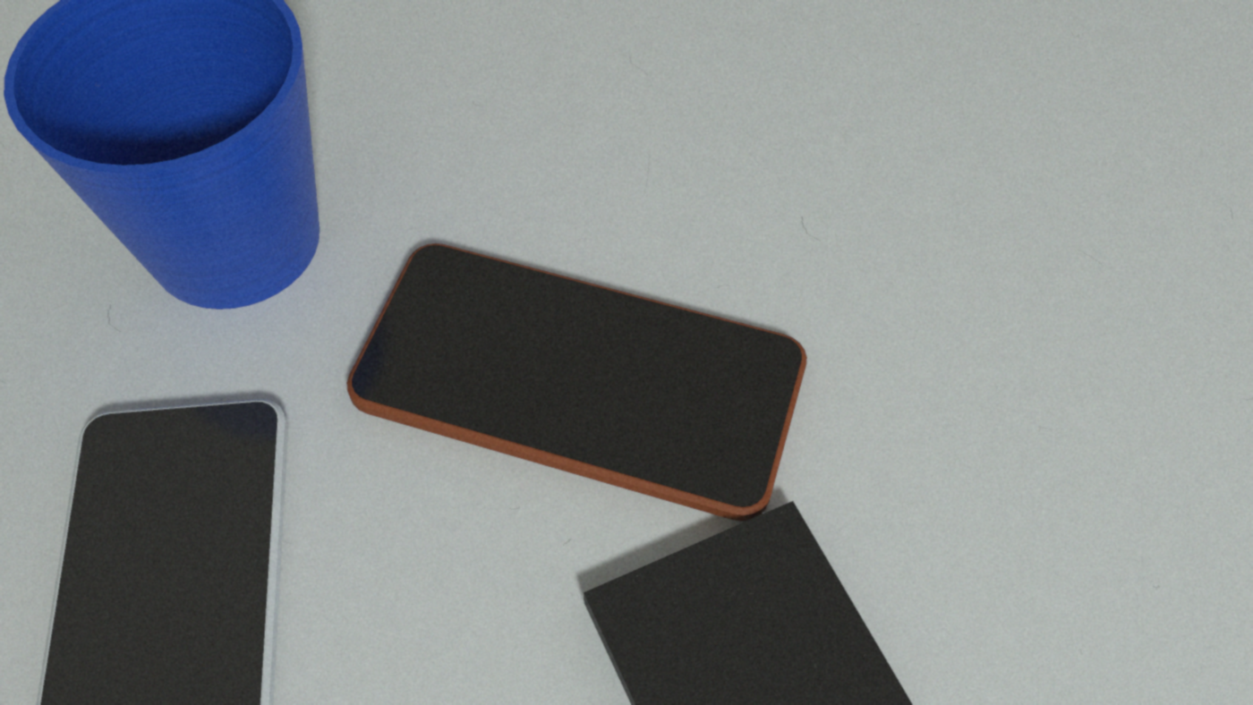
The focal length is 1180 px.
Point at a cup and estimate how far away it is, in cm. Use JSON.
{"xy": [172, 107], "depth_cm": 42.7}
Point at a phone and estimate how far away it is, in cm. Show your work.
Location: (583, 379)
Edge pixels: (377, 318), (787, 435)
Size in the image = √((787 - 377)² + (435 - 318)²) = 426 px
Physical size ≈ 15.0 cm
Distance from the camera = focal length · physical size / size in the image = 1180 · 15.0 / 426 = 41.5 cm
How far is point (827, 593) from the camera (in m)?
0.364
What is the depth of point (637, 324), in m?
0.418
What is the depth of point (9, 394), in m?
0.409
